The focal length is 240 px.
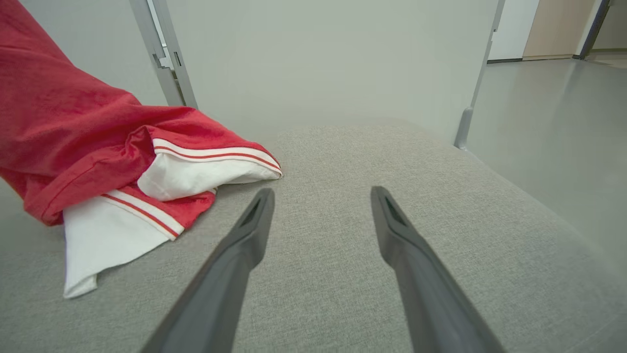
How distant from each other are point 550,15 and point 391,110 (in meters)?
3.451

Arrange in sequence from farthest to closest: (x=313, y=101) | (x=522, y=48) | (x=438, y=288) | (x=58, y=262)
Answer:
(x=522, y=48)
(x=313, y=101)
(x=58, y=262)
(x=438, y=288)

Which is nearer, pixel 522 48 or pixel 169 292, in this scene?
pixel 169 292

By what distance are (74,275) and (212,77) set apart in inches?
23.91

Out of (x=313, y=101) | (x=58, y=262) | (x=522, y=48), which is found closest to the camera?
(x=58, y=262)

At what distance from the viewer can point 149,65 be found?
2.086ft

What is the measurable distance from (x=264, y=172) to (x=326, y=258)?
0.444 feet

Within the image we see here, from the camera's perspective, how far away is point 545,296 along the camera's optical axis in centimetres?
19.7

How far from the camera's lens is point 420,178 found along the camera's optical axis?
1.068 ft

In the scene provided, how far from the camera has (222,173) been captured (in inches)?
10.78

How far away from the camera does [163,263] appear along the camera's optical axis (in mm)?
225

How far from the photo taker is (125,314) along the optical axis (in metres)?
0.190

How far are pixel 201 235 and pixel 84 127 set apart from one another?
16.2 cm

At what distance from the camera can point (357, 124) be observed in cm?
50.0

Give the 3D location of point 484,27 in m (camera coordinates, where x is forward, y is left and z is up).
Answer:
(0.770, -0.565, 0.489)

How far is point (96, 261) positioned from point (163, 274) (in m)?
0.072

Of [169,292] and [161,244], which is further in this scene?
[161,244]

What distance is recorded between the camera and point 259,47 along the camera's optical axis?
66.9cm

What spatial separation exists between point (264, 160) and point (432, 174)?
0.230m

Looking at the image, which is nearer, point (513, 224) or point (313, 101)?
point (513, 224)

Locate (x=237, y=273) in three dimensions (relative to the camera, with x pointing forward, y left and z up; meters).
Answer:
(0.072, 0.022, -0.029)

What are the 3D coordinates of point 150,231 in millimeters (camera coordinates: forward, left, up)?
(250, 170, -58)

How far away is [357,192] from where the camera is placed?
0.303 metres
